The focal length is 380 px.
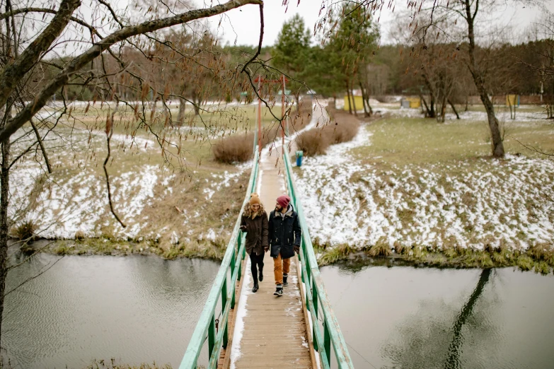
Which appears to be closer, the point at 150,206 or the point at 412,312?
the point at 412,312

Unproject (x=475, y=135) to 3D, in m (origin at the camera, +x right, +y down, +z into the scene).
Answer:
(12.25, -3.03, 23.48)

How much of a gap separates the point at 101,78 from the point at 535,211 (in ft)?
46.2

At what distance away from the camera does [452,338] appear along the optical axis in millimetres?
7973

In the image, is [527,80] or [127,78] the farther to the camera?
[527,80]

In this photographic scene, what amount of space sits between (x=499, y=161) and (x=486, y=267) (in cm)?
662

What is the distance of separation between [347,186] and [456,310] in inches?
282

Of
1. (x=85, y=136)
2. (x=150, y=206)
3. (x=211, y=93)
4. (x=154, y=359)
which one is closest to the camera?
(x=211, y=93)

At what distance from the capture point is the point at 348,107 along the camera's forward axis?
46.4 meters

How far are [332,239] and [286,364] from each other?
877 centimetres

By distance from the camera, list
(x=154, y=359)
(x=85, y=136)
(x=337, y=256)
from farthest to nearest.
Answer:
1. (x=85, y=136)
2. (x=337, y=256)
3. (x=154, y=359)

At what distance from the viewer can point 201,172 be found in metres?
17.3

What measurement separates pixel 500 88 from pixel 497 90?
1.36 metres

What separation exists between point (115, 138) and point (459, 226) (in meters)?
19.8

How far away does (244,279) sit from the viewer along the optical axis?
21.1 ft

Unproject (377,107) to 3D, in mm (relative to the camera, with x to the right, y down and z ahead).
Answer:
(12995, -9930, 49312)

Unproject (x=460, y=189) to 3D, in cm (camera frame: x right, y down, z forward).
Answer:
(691, 20, 1438)

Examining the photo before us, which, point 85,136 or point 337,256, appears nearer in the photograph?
point 337,256

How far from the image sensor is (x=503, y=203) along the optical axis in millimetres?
13484

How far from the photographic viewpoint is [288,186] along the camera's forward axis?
38.2 feet

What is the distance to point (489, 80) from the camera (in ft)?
94.8

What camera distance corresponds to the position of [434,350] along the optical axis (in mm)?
7578

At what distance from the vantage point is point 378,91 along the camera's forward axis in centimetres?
6269
